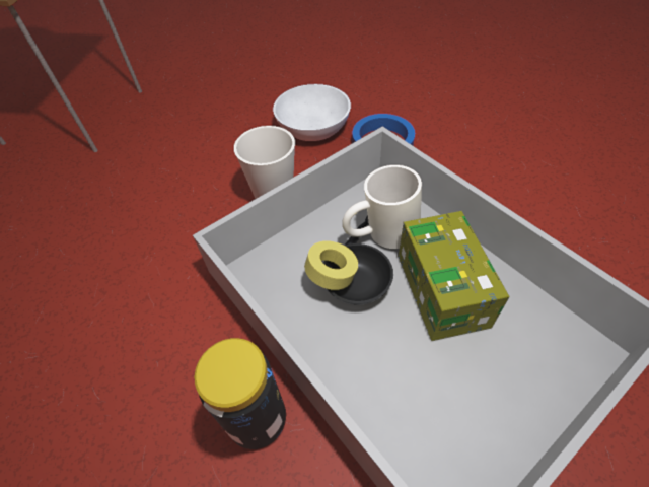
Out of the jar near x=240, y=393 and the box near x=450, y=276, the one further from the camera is the box.
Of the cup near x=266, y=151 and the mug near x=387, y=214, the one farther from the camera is the cup.
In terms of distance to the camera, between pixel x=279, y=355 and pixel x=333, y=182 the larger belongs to pixel x=333, y=182.
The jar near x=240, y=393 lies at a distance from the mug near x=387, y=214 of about 26.6 cm.
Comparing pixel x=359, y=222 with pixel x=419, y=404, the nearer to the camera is pixel x=419, y=404.
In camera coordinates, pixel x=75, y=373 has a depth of 47.1 cm.
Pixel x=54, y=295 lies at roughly 53.6 cm from the camera.
